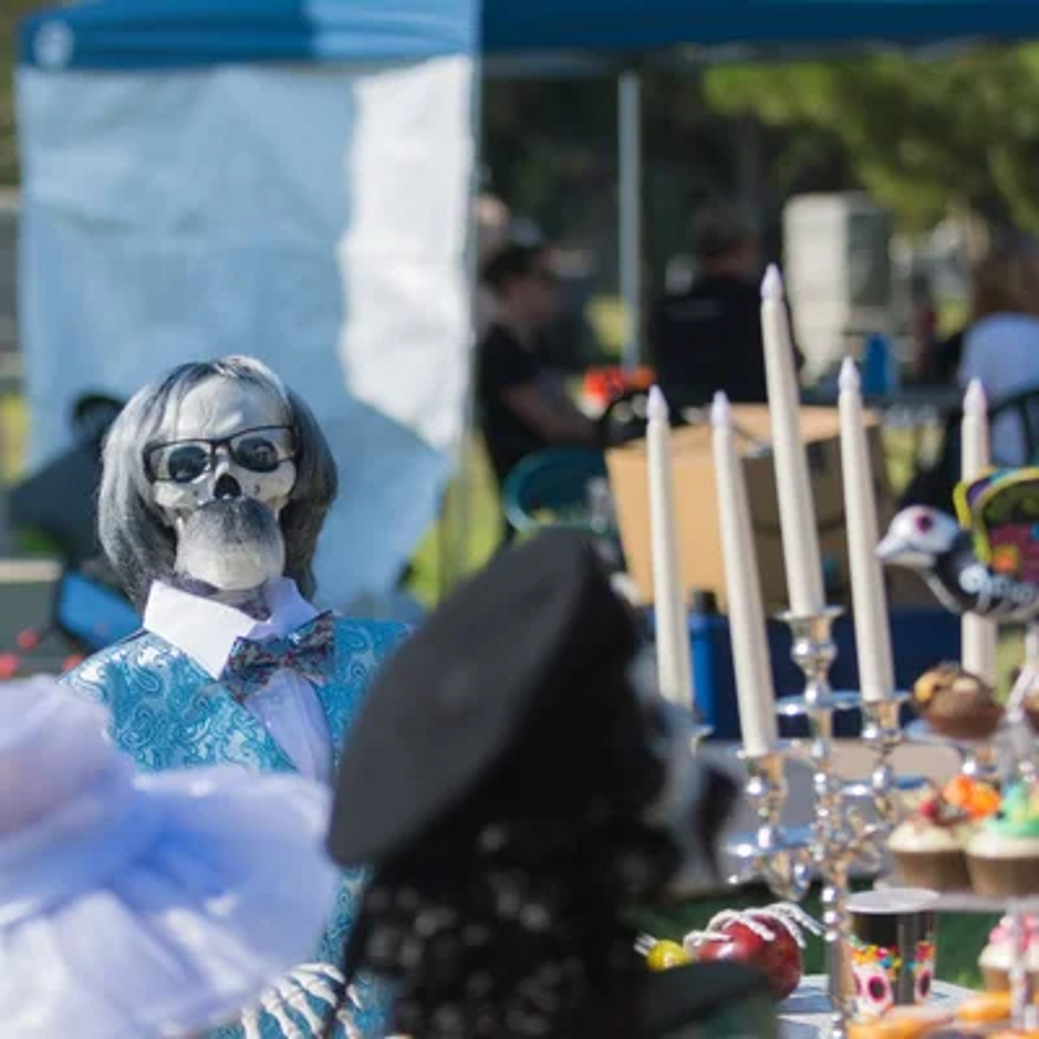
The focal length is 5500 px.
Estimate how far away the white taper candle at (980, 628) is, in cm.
513.7
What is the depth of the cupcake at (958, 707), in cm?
441.0
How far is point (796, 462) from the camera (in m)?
4.71
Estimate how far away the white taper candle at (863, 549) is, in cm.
473.8
